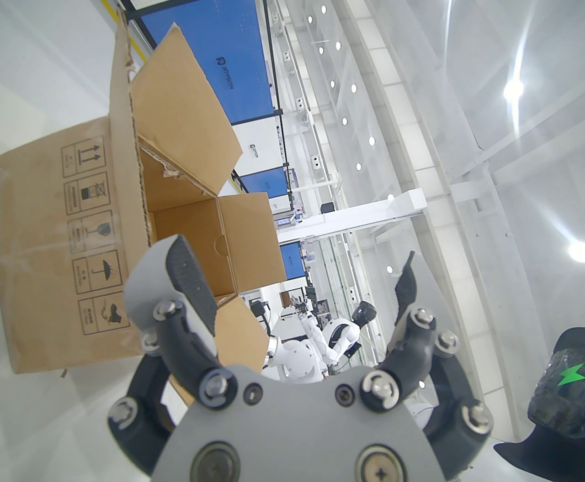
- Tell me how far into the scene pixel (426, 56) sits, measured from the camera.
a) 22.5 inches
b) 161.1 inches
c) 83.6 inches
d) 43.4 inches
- b) 161.1 inches
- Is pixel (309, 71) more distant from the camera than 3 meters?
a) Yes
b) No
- a) Yes
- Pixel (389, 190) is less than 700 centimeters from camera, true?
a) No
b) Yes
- b) Yes
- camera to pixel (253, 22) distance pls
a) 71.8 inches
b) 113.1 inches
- a) 71.8 inches
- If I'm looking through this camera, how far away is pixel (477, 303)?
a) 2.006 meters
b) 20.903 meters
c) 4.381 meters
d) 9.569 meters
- c) 4.381 meters
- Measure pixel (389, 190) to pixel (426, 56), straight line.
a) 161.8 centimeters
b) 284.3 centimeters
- b) 284.3 centimeters
